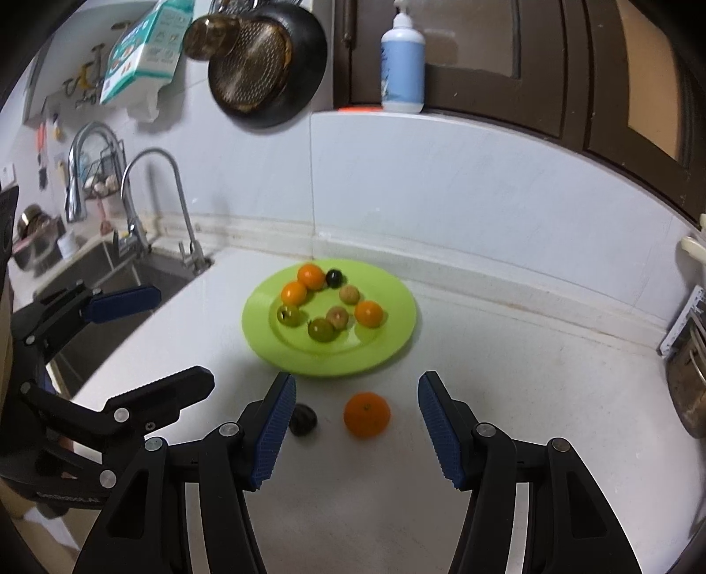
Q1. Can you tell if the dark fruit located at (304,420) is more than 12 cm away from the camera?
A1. Yes.

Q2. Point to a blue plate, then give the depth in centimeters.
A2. I can't tell, because I don't see any blue plate.

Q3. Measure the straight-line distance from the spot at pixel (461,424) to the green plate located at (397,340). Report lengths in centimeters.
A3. Approximately 21.7 cm.

